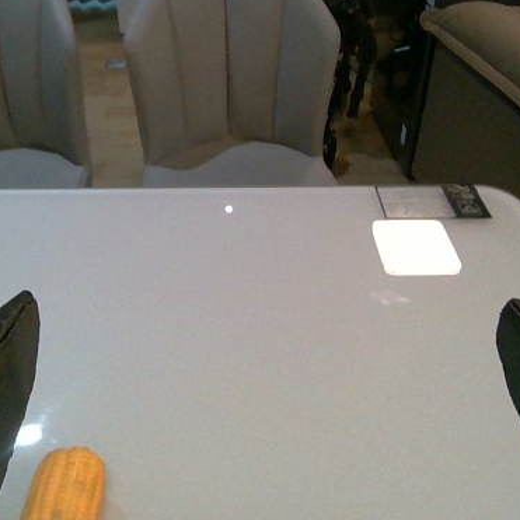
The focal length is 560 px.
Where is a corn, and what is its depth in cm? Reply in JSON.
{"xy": [70, 477], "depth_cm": 37.6}
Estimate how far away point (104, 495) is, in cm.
42.1
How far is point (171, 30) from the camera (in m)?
1.072
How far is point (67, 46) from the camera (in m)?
1.082
